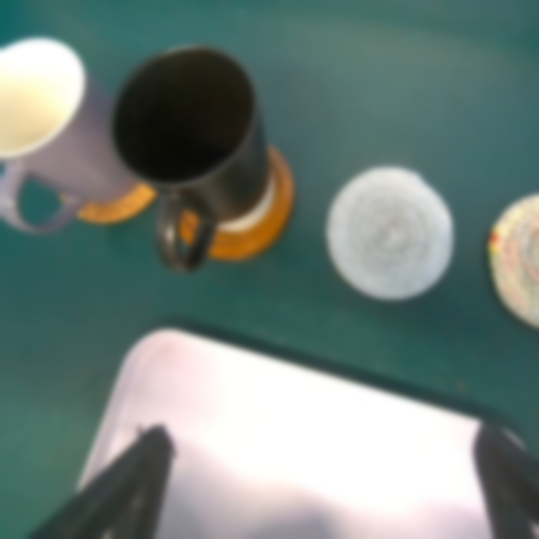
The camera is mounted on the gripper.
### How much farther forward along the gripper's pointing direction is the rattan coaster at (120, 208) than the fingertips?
21.6cm

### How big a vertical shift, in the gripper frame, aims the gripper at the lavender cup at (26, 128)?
Up 6.4cm

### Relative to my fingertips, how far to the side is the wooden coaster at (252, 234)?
Left 4.9cm

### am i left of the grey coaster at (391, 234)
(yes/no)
Yes

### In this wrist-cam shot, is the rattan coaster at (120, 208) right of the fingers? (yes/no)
No

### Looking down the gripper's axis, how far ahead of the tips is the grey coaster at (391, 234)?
18.6cm

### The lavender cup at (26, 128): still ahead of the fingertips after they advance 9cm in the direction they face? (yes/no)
Yes

